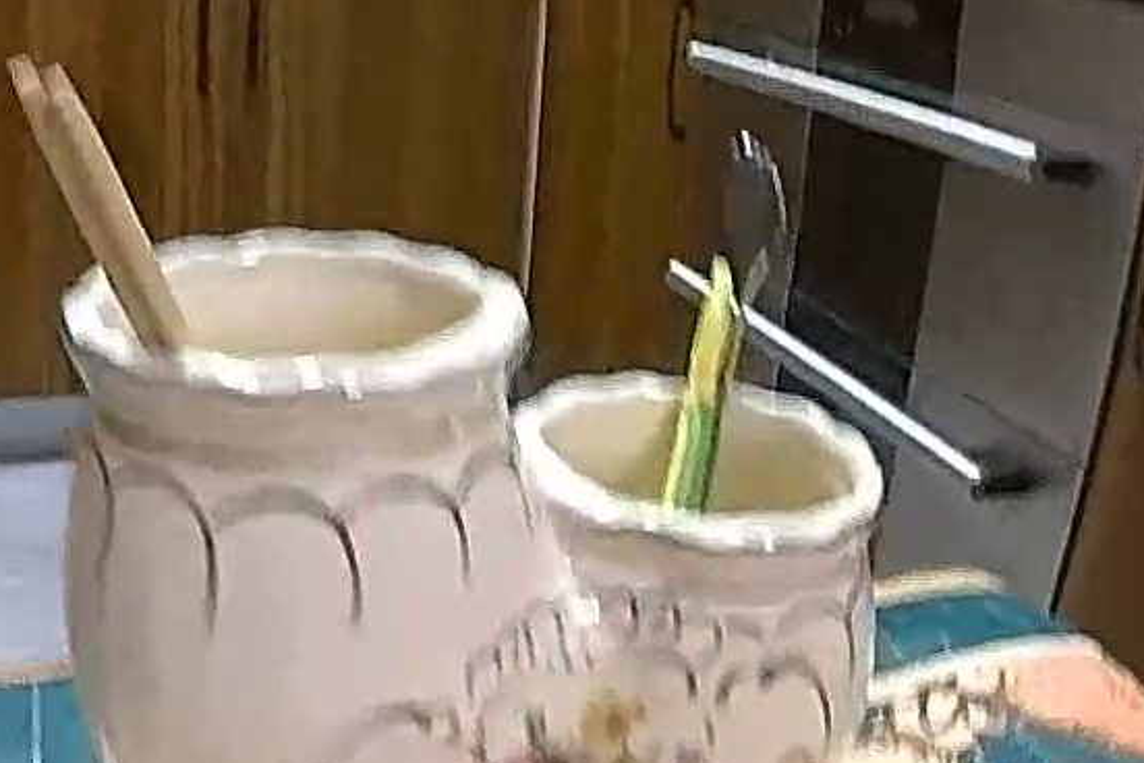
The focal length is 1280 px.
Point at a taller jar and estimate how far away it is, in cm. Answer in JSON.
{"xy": [307, 535], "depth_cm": 20.6}
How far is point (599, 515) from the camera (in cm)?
23.9
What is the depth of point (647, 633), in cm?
24.0
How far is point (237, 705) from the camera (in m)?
0.21
